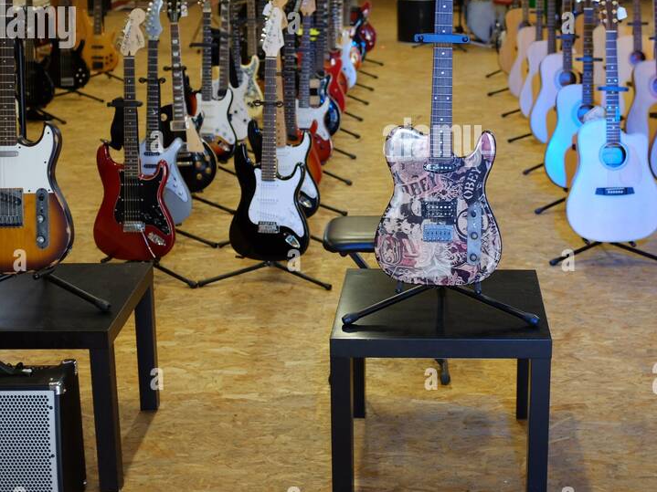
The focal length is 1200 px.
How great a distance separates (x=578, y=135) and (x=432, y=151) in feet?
6.25

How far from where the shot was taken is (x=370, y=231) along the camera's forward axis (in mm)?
3900

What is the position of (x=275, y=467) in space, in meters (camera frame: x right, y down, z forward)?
(-0.14, 0.62, 3.41)

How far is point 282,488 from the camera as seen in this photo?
3.29 meters

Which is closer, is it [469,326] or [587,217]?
[469,326]

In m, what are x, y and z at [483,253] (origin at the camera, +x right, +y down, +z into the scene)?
(0.41, 0.02, 3.14)

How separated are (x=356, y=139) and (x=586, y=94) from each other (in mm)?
2149

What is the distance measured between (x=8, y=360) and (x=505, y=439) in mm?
1768

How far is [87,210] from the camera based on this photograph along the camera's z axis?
610 cm

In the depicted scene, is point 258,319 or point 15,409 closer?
point 15,409

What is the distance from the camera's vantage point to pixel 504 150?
716 cm

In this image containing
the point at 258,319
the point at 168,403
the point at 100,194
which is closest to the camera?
the point at 168,403

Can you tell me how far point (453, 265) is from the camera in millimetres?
3144

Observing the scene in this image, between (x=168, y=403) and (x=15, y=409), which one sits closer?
(x=15, y=409)

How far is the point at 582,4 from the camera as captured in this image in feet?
21.2

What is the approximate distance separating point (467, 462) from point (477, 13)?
27.4 feet

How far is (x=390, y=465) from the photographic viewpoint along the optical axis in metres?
3.39

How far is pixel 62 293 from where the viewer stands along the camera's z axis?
3447mm

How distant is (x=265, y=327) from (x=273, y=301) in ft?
0.91

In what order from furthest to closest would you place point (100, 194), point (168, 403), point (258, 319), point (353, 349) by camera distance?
point (100, 194) > point (258, 319) > point (168, 403) > point (353, 349)

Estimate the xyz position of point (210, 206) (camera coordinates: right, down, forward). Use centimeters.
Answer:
(-59, -20, 609)

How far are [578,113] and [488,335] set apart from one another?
285 centimetres

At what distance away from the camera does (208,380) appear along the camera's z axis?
4.02m
